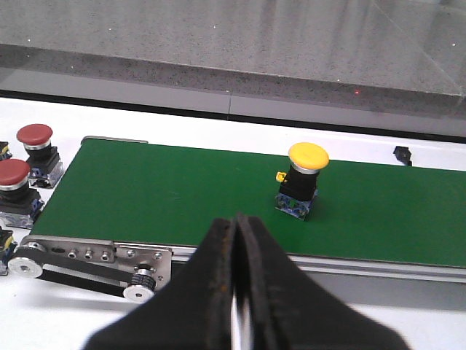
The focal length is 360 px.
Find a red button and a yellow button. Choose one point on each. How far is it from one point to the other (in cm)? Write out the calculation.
Red button: at (34, 134), depth ≈ 42.3 cm
Yellow button: at (308, 156), depth ≈ 32.5 cm
Gap in the image plane ≈ 30.3 cm
Depth gap = 42.3 − 32.5 = 9.8 cm
Distance = √(gap in the image plane² + depth gap²) = √(30.3² + 9.8²) = 31.8 cm
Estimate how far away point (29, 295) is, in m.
0.35
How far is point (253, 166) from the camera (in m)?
0.42
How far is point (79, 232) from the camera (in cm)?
32.7
